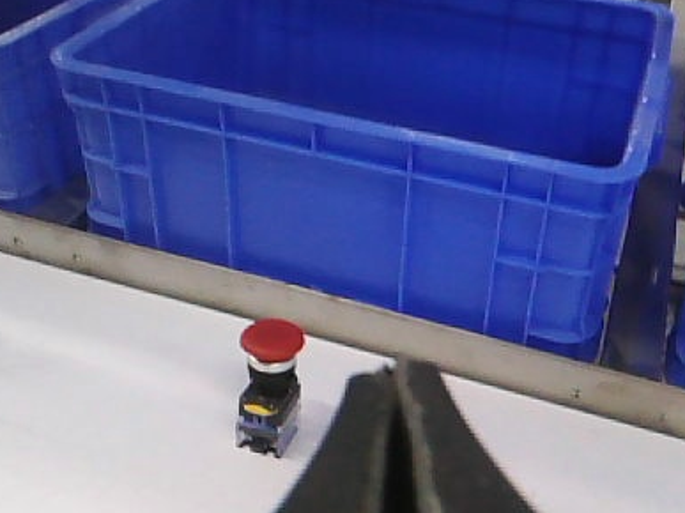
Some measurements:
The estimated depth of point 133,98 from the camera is 60 centimeters.
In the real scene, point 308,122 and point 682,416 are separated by 30 centimeters, point to point.
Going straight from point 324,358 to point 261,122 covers 17 centimeters.
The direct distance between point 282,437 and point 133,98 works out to 25 centimeters.
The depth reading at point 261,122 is 57 centimeters.
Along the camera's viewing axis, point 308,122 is 55 centimeters out.
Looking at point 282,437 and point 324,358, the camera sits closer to point 282,437.
